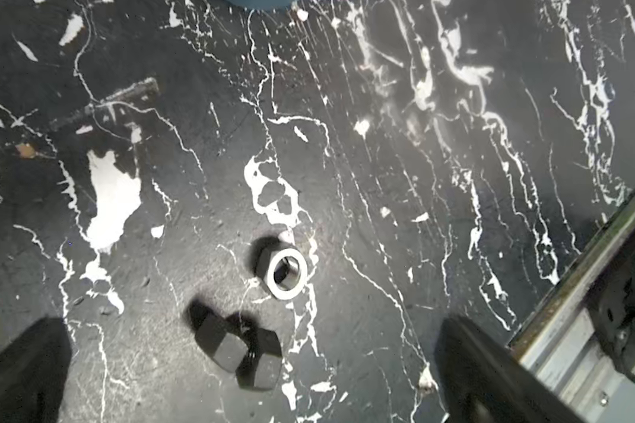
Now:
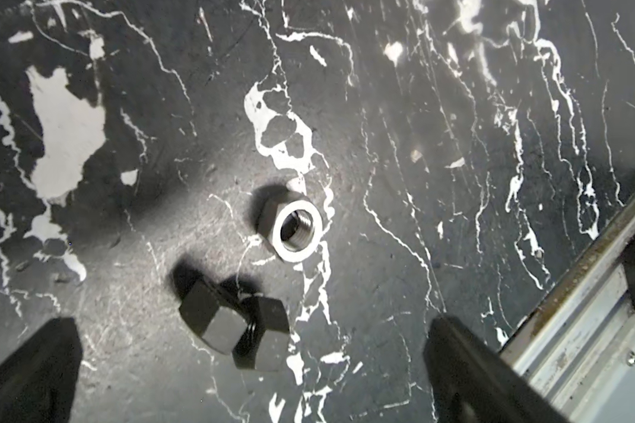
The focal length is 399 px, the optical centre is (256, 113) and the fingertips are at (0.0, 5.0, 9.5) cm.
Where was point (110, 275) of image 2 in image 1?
[141, 310]
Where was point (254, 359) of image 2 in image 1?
[253, 378]
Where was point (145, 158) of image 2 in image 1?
[169, 217]
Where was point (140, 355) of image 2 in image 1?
[163, 377]
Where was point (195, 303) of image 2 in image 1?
[207, 332]
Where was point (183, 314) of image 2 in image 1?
[197, 343]
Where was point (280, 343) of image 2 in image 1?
[274, 365]
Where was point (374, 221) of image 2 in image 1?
[352, 267]
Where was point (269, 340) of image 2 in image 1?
[265, 362]
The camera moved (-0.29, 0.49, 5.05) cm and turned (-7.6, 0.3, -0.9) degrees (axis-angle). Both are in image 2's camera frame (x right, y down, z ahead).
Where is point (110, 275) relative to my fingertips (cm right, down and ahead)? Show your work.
Match in image 1: (141, 310)
Lens distortion: small
Corrected for the turn = (141, 310) rotated by (7.6, -0.3, 0.9) degrees = (142, 246)
Disparity in x = 142 - 110 = 32 px
Pixels from centre = 142 - 256 = -114 px
Depth = (focal length · move right - pixels from centre · move ahead) / disparity = (399 · (-0.29) - (-114) · 5.05) / 32 = (-115.71 - (-575.7)) / 32 = 459.99 / 32 = 14.4 cm
Right of the camera ≈ -5.3 cm
Down from the camera ≈ 5.5 cm
From the fingertips = (right, down, depth) - fingertips = (-5.3, 5.5, 14.4) - (0.0, 5.0, 9.5) = (-5.3, 0.5, 4.9) cm
Between the fingers? no
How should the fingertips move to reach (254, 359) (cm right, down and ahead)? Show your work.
Match in image 1: (253, 378)
Lens distortion: small
Corrected for the turn = (253, 378) rotated by (7.6, -0.3, 0.9) degrees = (248, 307)
Disparity in y = 307 - 359 = -52 px
Pixels from centre = 307 - 113 = 194 px
Depth = (focal length · move down - pixels from centre · move ahead) / disparity = (399 · 0.49 - 194 · 5.05) / (-52) = (195.51 - 979.7) / (-52) = -784.19 / (-52) = 15.1 cm
Right of the camera ≈ -0.1 cm
Down from the camera ≈ 8.7 cm
From the fingertips = (right, down, depth) - fingertips = (-0.1, 8.7, 15.1) - (0.0, 5.0, 9.5) = (-0.1, 3.7, 5.6) cm
Between the fingers? no
